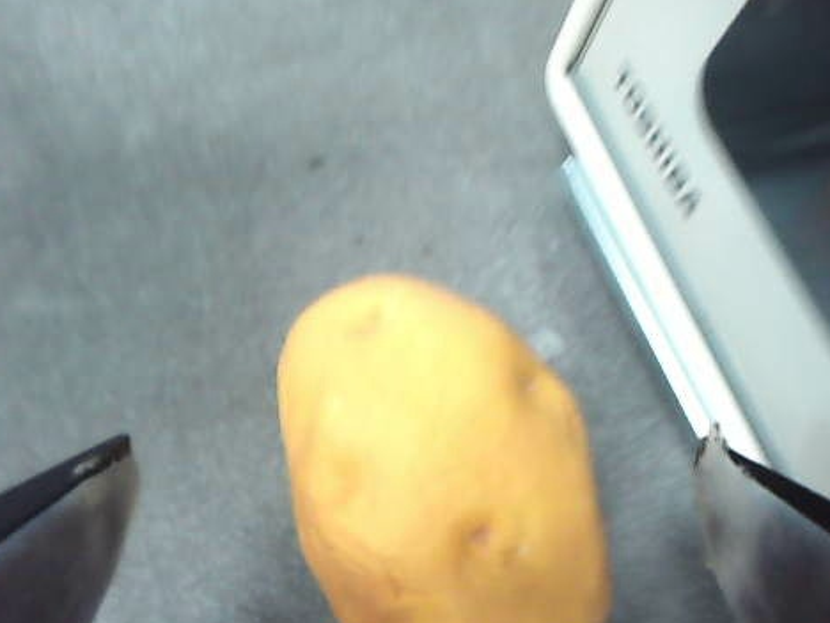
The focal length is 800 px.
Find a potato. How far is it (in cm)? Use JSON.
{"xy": [442, 485], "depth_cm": 13.9}
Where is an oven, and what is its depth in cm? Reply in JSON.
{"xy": [673, 110], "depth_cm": 17.3}
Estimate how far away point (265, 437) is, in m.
0.19
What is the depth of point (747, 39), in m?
0.15
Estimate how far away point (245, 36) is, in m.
0.24
